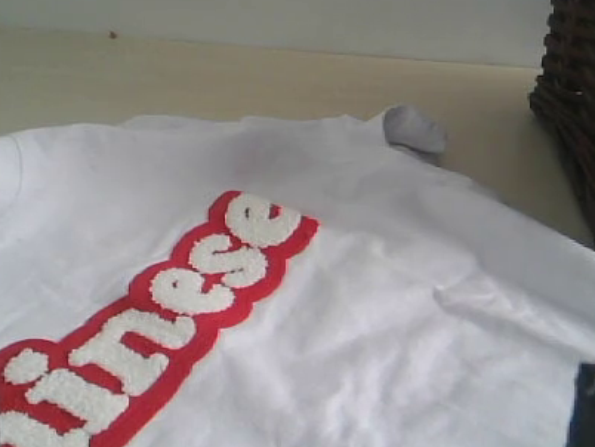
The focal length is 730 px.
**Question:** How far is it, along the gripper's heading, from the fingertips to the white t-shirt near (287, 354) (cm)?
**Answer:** 21.0 cm

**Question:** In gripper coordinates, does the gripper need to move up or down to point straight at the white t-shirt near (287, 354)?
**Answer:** down

